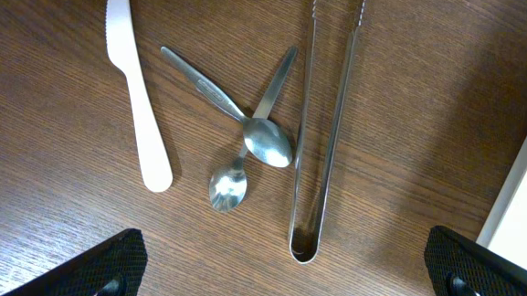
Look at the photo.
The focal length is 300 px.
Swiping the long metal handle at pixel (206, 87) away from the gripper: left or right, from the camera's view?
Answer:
Left
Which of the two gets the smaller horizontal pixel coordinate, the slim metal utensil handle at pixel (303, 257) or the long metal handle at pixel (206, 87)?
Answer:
The long metal handle
